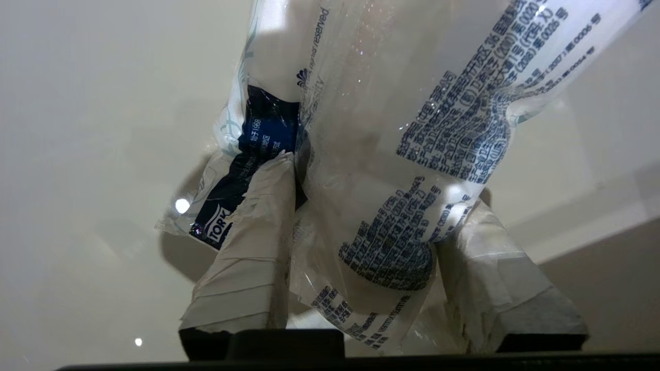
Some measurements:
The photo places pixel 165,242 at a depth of 0.353m.
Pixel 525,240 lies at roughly 0.340m from the camera.
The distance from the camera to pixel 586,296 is 0.325m.
